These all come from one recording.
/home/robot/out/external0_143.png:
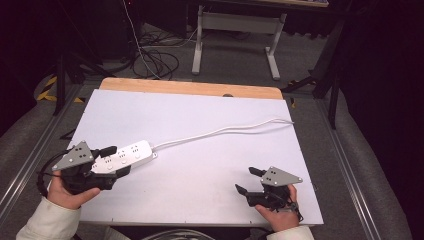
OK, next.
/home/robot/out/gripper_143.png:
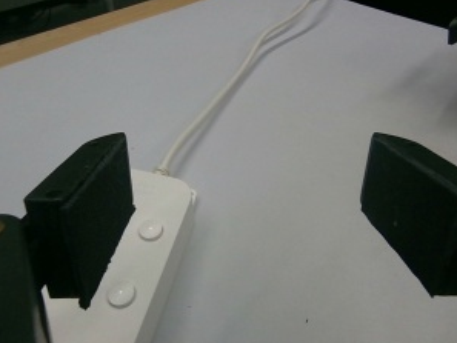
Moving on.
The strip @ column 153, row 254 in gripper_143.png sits 0.195 m from the camera.
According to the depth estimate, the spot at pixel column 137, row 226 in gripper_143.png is 0.208 m from the camera.
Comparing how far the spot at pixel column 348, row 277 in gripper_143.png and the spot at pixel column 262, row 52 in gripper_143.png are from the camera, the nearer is the spot at pixel column 348, row 277 in gripper_143.png.
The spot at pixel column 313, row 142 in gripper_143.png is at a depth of 0.325 m.
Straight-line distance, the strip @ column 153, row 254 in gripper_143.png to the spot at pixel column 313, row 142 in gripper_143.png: 0.196 m.
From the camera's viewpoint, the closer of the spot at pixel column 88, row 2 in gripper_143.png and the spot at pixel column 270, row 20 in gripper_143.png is the spot at pixel column 270, row 20 in gripper_143.png.
